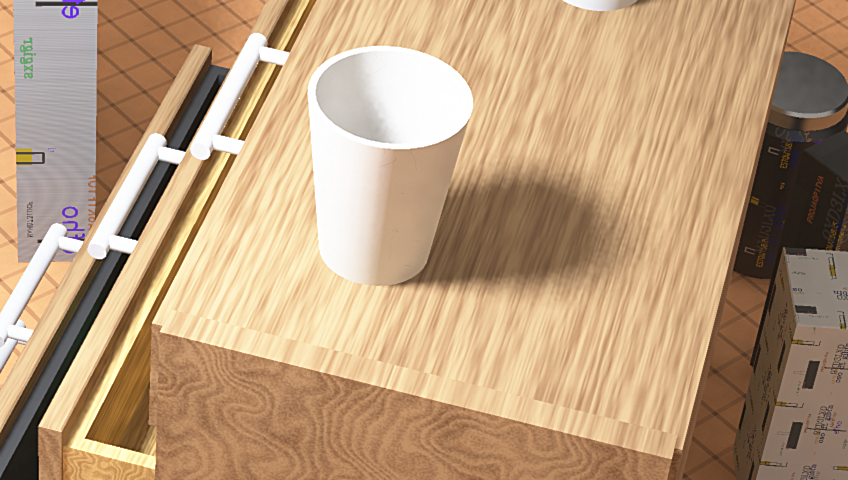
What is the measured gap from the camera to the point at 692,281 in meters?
1.193

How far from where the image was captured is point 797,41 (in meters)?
1.980

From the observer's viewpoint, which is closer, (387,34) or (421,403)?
(421,403)

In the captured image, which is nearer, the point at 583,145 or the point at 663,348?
the point at 663,348

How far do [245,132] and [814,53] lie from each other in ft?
2.206

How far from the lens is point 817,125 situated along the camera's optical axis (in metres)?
1.668

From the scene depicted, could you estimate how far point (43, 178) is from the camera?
1654 mm

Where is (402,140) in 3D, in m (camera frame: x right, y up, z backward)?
(-0.010, 0.047, -1.180)

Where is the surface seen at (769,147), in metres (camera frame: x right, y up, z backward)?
(0.232, 0.062, -1.680)

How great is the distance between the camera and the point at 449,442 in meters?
1.130

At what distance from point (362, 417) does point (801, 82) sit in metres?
0.649

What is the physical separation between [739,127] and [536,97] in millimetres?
105

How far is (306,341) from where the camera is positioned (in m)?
1.137

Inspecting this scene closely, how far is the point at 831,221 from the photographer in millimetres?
1573

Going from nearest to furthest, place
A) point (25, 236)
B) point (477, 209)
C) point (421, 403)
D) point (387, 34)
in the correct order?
point (421, 403) < point (477, 209) < point (387, 34) < point (25, 236)

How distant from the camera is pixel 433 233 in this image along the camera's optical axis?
116.7 centimetres

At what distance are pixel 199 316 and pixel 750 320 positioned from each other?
0.670 meters

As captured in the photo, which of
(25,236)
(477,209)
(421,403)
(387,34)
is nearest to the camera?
(421,403)

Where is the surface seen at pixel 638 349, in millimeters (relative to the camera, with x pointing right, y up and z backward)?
(99, -50, -1154)

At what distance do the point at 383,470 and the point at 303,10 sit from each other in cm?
45.2

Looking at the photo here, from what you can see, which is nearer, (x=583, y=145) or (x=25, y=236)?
(x=583, y=145)

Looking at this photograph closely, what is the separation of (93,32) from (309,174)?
15.68 inches

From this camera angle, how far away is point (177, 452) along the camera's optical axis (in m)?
1.180
